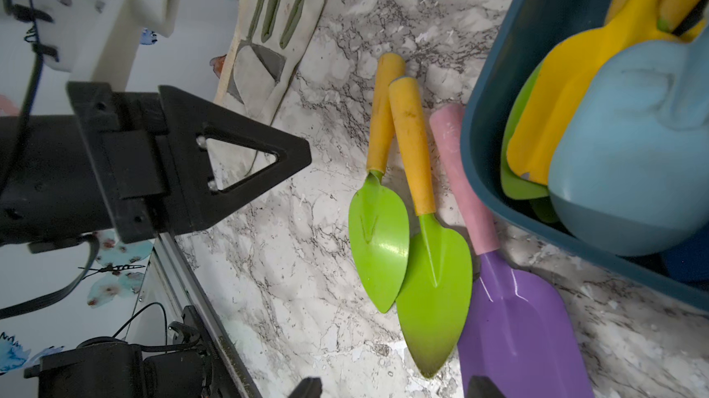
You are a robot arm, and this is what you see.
Suppose the robot picks up the light blue scoop at (671, 126), then the purple shovel at (517, 342). Which way does its hand move between the picks, left or right? Format: JSON
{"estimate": "left"}
Leaving out the nearer of the light blue scoop at (671, 126) and the green blade at (432, 301) to the camera, is the green blade at (432, 301) the one left? Format: JSON
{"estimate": "yes"}
Would you be wrong to say the light blue scoop at (671, 126) is in neither the centre nor the right of the picture? Format: JSON
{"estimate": "yes"}
Of the light blue scoop at (671, 126) and the purple shovel at (517, 342), is the light blue scoop at (671, 126) the one that isn't nearer the camera? Format: JSON
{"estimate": "no"}
